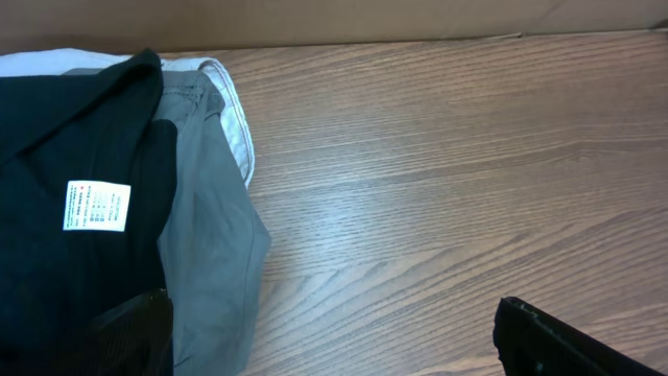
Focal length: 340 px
**Relative to my gripper, is the black cloth near x=79, y=134 on the left or the right?**
Left.

**Please find the distance between the fabric near x=19, y=64 and the gripper's fingertips.**
336 mm.

**Forward distance along the tool axis, fingertips to the black cloth near x=79, y=134?**
121 mm.

